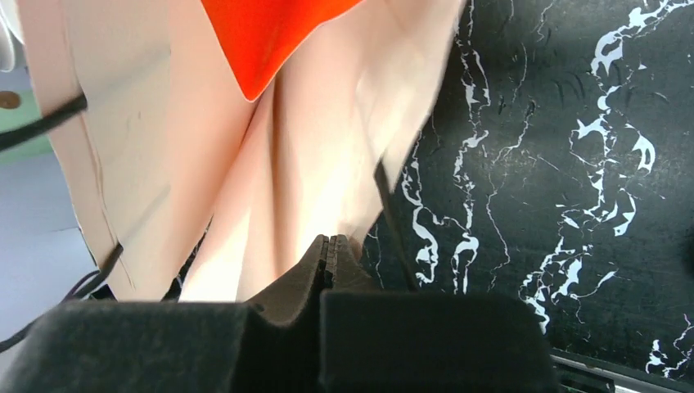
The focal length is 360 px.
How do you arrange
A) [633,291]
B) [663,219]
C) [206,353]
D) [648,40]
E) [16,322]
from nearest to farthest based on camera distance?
[206,353], [648,40], [663,219], [633,291], [16,322]

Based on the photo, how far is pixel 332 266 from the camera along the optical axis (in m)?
0.105

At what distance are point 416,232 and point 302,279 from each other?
28.1cm

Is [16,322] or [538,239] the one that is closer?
[538,239]

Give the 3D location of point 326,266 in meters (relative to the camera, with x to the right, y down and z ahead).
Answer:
(-0.006, 0.020, 0.106)

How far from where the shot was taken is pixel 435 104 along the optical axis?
0.304 m

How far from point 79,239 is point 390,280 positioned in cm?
72.4

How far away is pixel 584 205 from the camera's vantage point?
0.910 feet

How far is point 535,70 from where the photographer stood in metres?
0.259

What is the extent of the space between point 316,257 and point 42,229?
838 mm

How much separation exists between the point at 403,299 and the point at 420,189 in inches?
12.44

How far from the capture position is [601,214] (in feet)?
0.899

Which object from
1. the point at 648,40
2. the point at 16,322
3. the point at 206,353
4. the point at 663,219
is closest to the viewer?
the point at 206,353

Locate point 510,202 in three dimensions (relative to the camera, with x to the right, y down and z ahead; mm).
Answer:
(140, 2, 304)

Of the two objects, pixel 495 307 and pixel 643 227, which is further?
pixel 643 227

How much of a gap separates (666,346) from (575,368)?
7.4 centimetres

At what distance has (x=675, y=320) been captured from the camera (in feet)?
0.909

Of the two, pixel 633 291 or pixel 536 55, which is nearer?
pixel 536 55

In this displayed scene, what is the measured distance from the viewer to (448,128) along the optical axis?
0.306 meters

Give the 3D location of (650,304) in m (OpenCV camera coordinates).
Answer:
(0.243, 0.084, 0.282)

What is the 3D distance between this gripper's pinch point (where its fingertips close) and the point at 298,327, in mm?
101

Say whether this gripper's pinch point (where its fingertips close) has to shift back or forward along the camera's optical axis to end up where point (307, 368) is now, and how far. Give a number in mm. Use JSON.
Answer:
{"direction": "back", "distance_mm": 95}

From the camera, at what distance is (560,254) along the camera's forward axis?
30.1 centimetres

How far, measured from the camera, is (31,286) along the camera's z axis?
27.43 inches

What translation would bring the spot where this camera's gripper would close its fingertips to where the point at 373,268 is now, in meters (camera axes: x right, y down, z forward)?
(0.038, 0.061, 0.260)

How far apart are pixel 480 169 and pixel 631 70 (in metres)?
0.120

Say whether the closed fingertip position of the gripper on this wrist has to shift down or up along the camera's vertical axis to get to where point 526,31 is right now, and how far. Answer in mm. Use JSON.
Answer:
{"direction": "up", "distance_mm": 139}
